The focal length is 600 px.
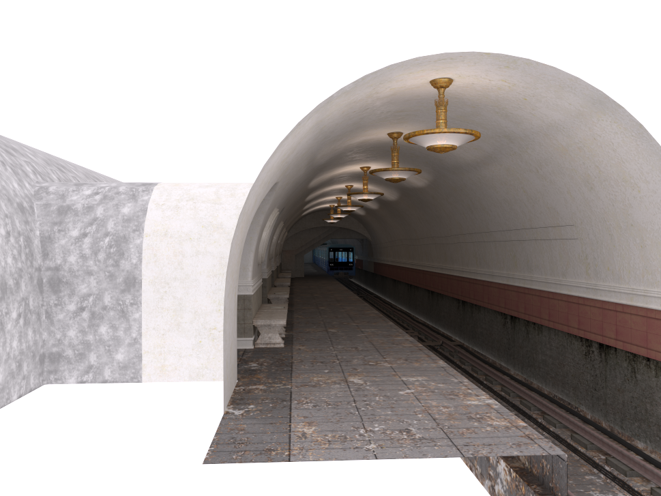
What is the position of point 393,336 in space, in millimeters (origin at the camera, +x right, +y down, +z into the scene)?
(1301, 1804, 12404)

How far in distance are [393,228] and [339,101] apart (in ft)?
64.4

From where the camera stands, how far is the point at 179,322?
823 centimetres

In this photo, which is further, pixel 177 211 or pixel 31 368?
pixel 177 211

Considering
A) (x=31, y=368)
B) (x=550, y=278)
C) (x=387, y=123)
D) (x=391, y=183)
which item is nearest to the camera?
(x=31, y=368)

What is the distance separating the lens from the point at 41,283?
26.4ft

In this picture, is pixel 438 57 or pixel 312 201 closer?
pixel 438 57

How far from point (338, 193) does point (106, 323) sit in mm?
16741

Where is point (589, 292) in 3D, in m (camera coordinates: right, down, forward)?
(4.22, 0.72, 9.85)

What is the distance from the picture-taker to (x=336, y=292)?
24683mm

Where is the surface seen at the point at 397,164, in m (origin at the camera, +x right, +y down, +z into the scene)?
(1.28, -1.60, 11.55)

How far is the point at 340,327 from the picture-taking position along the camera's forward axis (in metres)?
13.8

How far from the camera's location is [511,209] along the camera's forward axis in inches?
488

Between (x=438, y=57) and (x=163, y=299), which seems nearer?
(x=438, y=57)

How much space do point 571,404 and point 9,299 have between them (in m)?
9.00

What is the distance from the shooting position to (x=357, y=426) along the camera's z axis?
20.1 feet

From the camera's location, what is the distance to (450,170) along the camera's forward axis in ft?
45.1

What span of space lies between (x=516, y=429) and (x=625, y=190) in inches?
156

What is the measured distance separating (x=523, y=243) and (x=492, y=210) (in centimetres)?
130

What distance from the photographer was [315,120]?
24.6 feet

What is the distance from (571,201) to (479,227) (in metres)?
5.25

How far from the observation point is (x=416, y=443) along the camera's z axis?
558 centimetres

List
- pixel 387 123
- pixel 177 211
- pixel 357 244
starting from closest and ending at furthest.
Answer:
1. pixel 177 211
2. pixel 387 123
3. pixel 357 244
